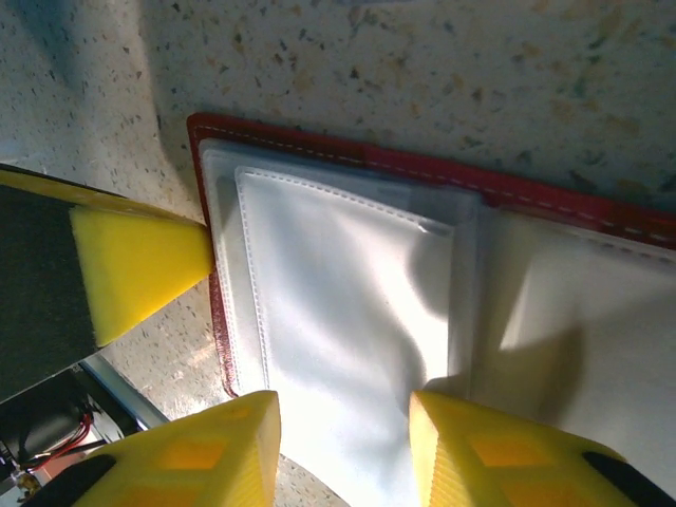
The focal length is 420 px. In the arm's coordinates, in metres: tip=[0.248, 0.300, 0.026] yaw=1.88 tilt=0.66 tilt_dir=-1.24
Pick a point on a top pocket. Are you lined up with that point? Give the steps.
Top pocket: at (338, 285)
Where the gripper would land if lowered vertically: (375, 381)
Offset right in the picture ≈ -0.011 m
Offset up in the picture ≈ 0.024 m
Picture right, in the arm's axes = (cos(yaw), sin(yaw)) = (cos(1.88), sin(1.88)) = (-0.304, 0.953)
Picture up, in the arm's axes = (-sin(yaw), cos(yaw)) = (-0.953, -0.304)
Move = offset right × picture right + offset up × picture up = -0.011 × (-0.304, 0.953) + 0.024 × (-0.953, -0.304) = (-0.020, -0.018) m
Target = tip + move = (0.248, 0.300) + (-0.020, -0.018) = (0.228, 0.282) m
Length of the move = √((-0.020)² + (-0.018)²) = 0.027 m
Lined up (within 0.02 m)? 0.027 ≥ 0.02, so no
